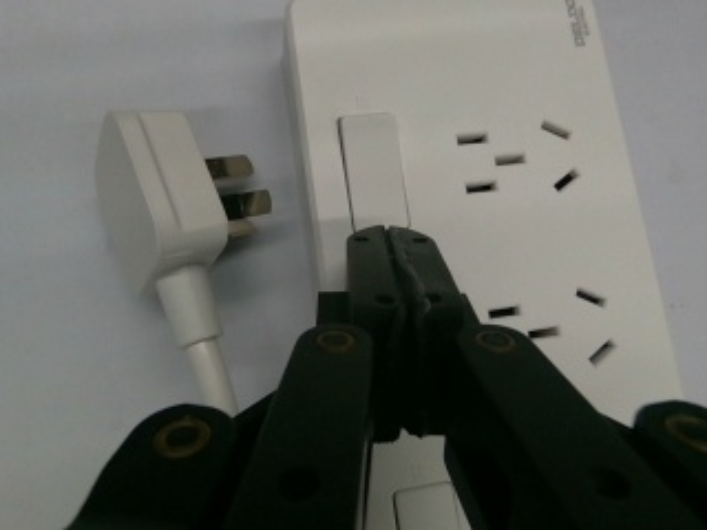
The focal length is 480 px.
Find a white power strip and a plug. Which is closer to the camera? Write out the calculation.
White power strip: at (462, 146), depth ≈ 12.1 cm
Plug: at (173, 221), depth ≈ 9.7 cm
Depths: 9.7 < 12.1
Answer: plug
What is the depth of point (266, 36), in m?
0.145
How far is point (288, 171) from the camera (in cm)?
14.0
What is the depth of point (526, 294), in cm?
11.7
